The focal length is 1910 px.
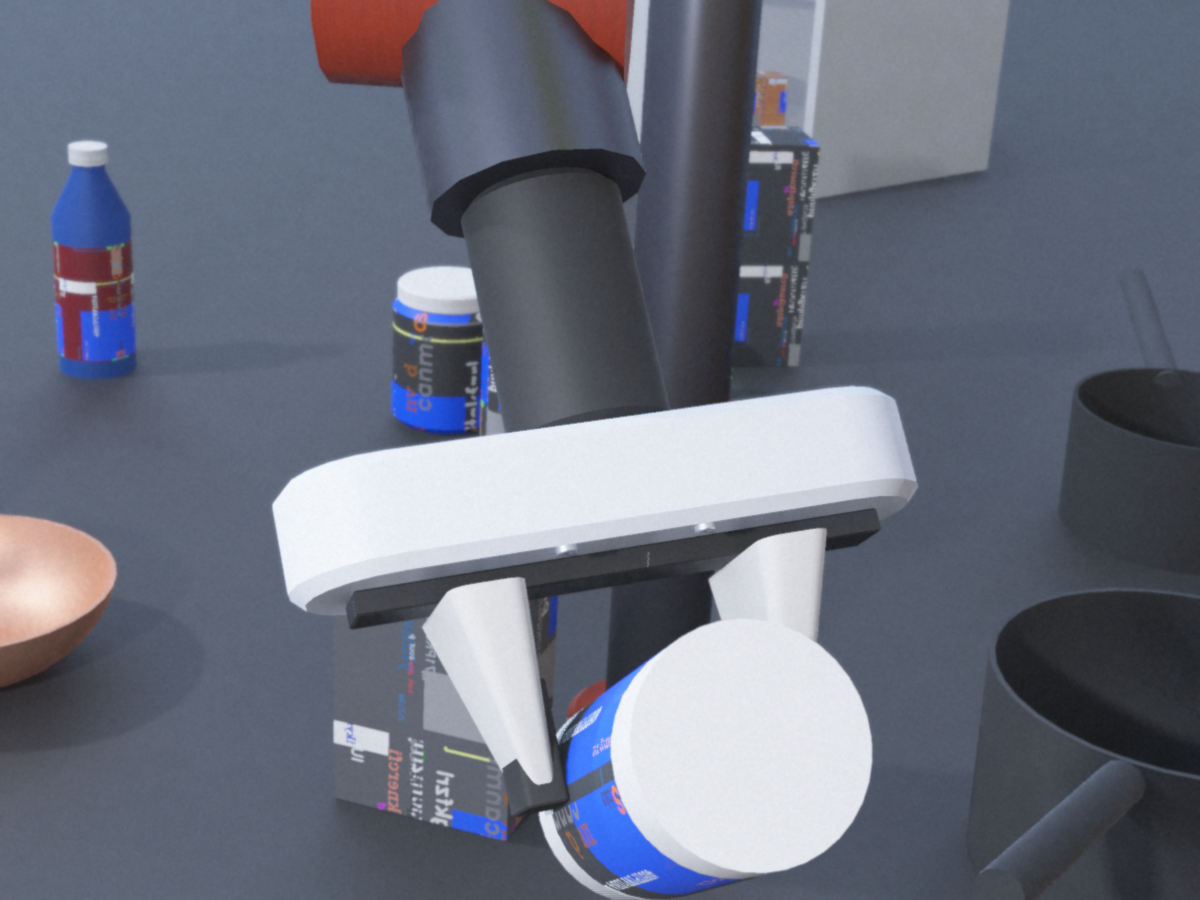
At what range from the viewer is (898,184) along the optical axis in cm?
233.4

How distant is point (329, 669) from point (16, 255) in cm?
89.8

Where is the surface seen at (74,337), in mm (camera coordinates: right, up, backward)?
(-432, 93, -1572)

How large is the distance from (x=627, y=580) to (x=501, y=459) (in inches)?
1.95

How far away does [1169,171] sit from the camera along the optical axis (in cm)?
248.5

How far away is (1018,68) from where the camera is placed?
3.10 metres

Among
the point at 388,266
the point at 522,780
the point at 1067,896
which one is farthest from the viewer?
the point at 388,266

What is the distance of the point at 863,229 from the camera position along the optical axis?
2144mm

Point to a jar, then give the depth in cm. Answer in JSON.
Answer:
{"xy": [437, 351], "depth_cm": 148.2}

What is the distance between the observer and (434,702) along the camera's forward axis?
0.98 meters

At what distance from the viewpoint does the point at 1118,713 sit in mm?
1080

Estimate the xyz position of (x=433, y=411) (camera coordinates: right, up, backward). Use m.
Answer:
(-0.131, 0.030, -1.501)

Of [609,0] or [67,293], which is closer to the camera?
[609,0]

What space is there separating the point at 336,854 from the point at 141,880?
0.10 meters

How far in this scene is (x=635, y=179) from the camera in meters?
0.48

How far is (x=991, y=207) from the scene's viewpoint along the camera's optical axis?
2.27 metres

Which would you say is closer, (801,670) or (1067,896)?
(801,670)

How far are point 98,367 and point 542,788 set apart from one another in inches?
48.43
